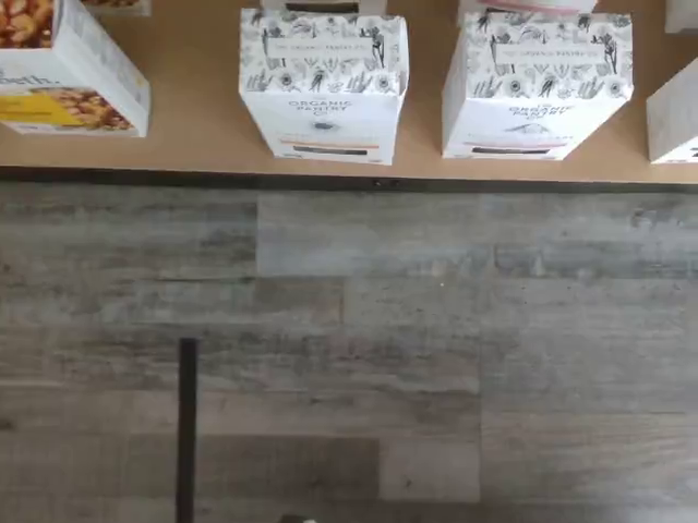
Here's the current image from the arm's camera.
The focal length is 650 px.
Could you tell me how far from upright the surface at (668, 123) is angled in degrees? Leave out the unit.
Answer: 1
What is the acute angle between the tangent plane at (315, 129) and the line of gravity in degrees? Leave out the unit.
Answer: 0
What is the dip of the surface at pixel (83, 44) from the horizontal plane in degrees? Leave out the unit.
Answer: 90
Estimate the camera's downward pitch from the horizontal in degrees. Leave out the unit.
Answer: 84
